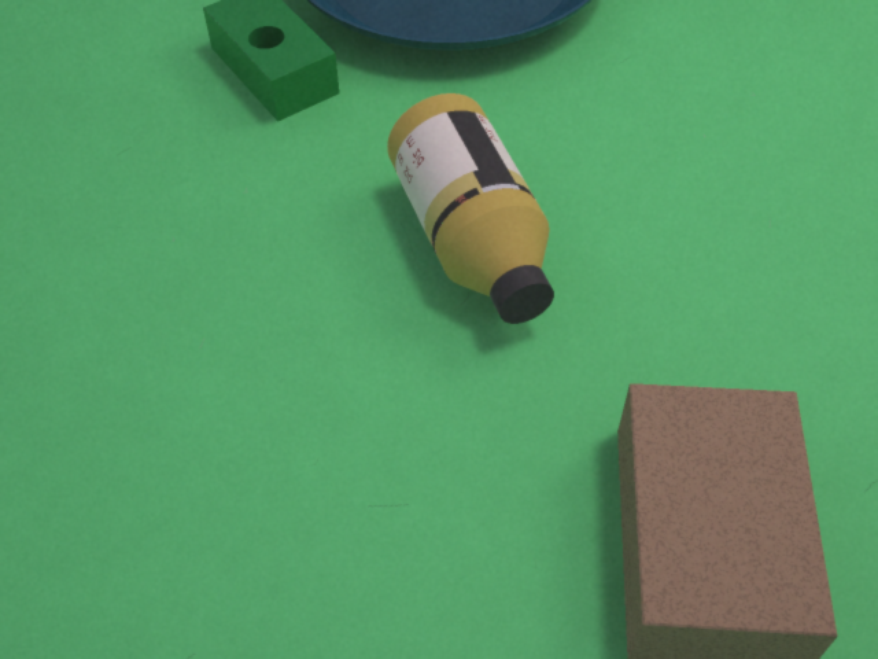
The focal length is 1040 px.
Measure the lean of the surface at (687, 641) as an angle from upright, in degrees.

0

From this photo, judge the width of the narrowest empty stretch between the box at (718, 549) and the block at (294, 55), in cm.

29.4

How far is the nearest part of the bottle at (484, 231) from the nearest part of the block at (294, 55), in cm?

8.7

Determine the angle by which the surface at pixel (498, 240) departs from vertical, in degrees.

54

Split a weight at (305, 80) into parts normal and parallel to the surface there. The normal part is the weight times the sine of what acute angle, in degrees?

0

